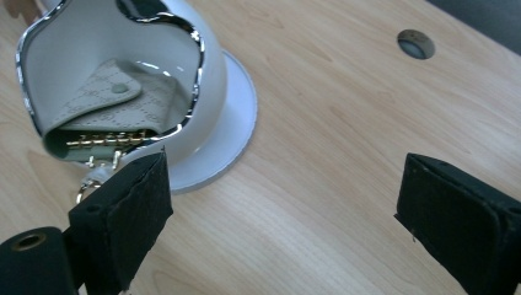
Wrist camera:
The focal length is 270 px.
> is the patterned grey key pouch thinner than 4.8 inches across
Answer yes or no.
yes
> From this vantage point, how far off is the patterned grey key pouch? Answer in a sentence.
Relative to the camera, the patterned grey key pouch sits at a depth of 6.5 inches.
